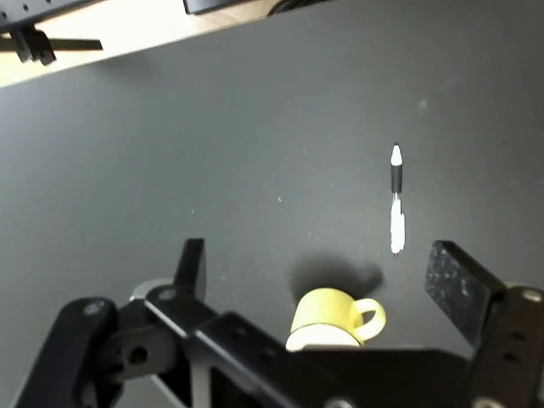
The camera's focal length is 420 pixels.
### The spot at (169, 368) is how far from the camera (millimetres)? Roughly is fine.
114 millimeters.

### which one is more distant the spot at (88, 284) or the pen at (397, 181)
The spot at (88, 284).

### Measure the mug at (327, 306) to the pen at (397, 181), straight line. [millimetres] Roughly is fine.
171 millimeters.

